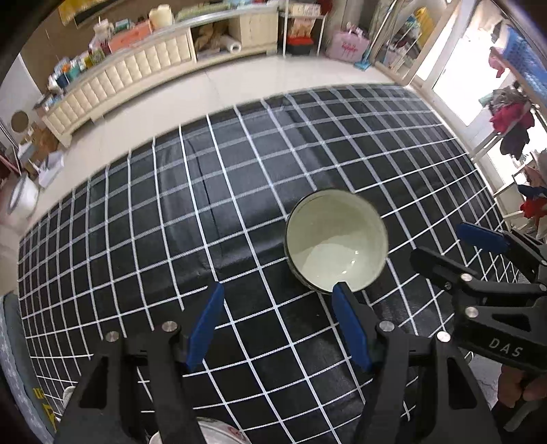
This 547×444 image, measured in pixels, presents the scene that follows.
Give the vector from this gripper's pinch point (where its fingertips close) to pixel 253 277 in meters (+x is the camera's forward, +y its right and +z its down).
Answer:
(0.093, -0.025, 0.018)

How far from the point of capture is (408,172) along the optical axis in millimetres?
282

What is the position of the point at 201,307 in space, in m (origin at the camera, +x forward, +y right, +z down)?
(0.089, -0.035, 0.036)

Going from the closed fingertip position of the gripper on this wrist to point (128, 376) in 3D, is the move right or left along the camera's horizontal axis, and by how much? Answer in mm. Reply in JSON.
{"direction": "left", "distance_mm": 55}

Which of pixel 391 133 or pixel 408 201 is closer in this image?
pixel 408 201

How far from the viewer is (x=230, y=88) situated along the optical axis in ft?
3.135

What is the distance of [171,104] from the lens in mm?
912

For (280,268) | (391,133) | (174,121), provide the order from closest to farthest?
(280,268), (391,133), (174,121)

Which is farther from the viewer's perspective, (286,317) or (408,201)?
(408,201)

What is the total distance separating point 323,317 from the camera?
211 millimetres

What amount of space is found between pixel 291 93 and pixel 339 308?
0.377 meters

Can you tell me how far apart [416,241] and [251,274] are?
8.88 inches

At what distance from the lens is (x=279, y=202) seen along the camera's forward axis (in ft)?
0.835

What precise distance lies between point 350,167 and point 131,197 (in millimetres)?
323

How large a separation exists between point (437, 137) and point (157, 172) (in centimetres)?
54.5

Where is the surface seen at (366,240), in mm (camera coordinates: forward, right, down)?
(211, 97, 12)

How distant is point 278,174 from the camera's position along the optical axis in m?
0.268

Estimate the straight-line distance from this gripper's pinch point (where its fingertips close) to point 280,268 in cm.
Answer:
9.8

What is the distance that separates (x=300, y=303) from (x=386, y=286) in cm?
10.9

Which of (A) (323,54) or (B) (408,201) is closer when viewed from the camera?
(B) (408,201)

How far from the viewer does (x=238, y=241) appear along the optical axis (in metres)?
0.237

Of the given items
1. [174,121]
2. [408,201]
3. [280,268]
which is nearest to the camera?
[280,268]

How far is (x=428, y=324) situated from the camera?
0.675 ft

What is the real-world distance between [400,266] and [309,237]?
12.9cm

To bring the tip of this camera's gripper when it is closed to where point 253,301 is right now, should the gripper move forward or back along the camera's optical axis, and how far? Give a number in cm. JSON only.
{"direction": "forward", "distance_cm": 8.5}

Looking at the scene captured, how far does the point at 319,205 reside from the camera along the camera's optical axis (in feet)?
0.692

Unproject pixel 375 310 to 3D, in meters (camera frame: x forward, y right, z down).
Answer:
(0.214, 0.117, 0.095)
